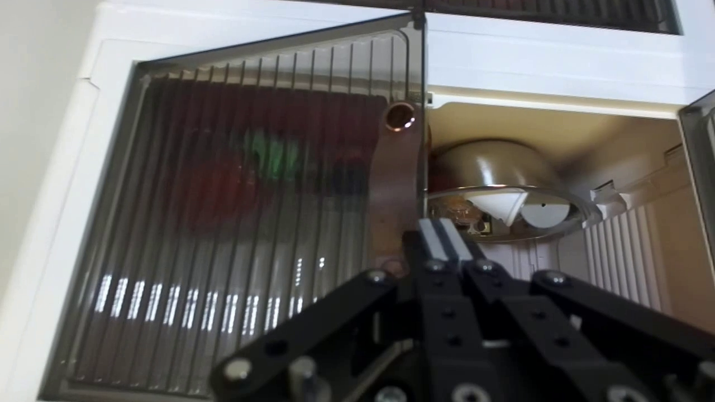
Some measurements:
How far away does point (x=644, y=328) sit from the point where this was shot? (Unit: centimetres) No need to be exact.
10 cm

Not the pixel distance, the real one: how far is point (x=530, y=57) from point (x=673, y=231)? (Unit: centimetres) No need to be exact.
19 cm

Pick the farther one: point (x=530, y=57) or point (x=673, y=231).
Point (x=673, y=231)

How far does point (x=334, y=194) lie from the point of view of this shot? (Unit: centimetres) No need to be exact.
26 cm

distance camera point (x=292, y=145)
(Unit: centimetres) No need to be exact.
27 cm

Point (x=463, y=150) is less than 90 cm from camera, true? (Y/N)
Y

